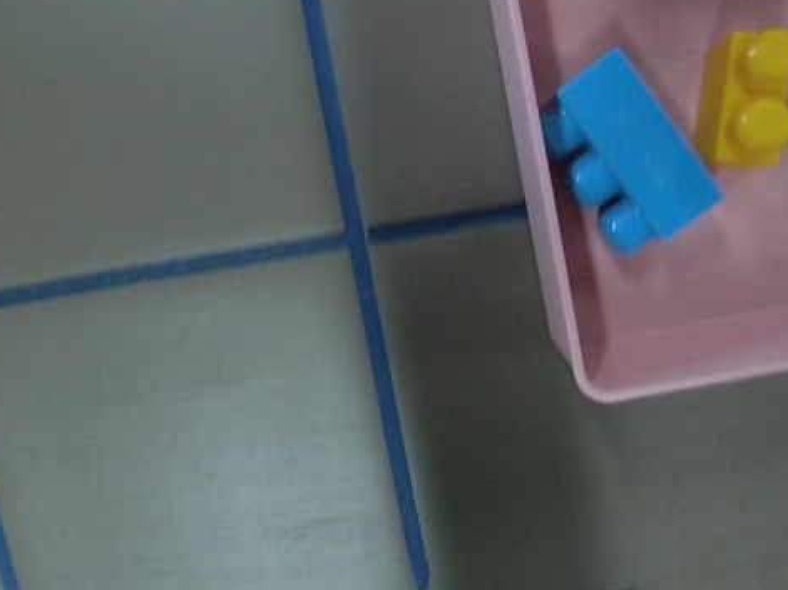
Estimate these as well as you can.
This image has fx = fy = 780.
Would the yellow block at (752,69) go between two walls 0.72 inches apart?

No

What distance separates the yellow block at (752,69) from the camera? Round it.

Approximately 15 inches

